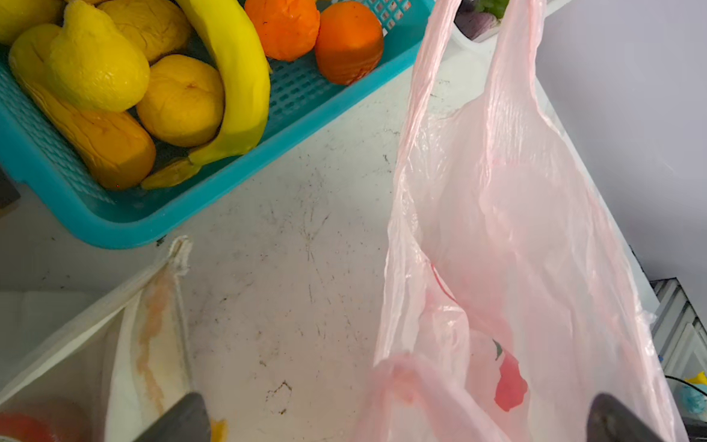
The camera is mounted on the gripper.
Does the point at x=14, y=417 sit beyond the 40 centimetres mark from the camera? no
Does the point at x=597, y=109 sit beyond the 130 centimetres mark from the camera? no
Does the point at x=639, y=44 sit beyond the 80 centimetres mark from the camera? no
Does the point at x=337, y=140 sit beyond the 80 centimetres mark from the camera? no
